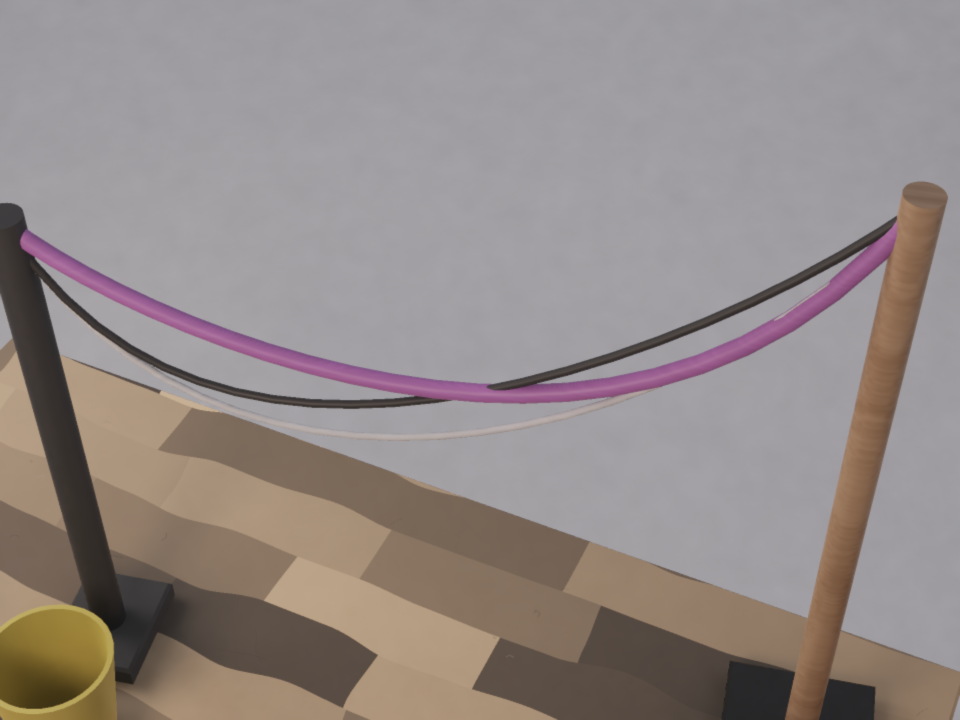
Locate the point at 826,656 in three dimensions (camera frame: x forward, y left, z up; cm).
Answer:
(84.5, -18.4, -15.7)

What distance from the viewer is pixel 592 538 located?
203.7 centimetres

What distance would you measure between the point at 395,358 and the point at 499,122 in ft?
1.983

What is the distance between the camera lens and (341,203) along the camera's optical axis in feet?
8.354

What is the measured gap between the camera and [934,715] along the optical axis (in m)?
0.953

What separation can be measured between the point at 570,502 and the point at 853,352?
1.661ft

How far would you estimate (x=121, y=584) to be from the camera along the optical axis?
100.9cm

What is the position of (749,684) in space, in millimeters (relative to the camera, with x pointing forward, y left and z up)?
(952, -161, -194)

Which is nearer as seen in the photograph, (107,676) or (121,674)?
(107,676)

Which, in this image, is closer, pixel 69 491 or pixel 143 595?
pixel 69 491

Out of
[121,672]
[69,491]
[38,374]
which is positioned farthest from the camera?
[121,672]

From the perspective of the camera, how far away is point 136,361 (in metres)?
0.820

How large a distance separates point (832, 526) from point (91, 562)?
43.2cm

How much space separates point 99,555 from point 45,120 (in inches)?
75.88

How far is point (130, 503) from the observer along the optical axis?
3.538 feet

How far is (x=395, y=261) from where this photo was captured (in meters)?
2.441

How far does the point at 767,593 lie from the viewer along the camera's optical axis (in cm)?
197.2

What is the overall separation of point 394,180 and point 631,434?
0.671 meters

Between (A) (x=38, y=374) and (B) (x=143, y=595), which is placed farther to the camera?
(B) (x=143, y=595)

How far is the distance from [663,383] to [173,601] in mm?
419

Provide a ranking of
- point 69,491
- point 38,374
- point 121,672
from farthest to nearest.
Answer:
point 121,672, point 69,491, point 38,374

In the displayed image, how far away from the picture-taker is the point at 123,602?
3.276 feet

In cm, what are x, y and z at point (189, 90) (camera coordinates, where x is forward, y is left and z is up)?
(278.2, 50.8, 47.1)
